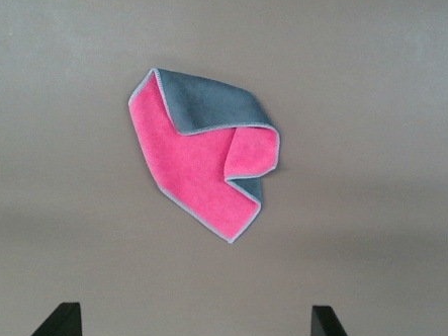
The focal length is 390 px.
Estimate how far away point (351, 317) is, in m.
0.606
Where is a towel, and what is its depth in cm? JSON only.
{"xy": [208, 139], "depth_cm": 55.6}
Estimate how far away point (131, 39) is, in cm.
53.1
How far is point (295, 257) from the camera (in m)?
0.589
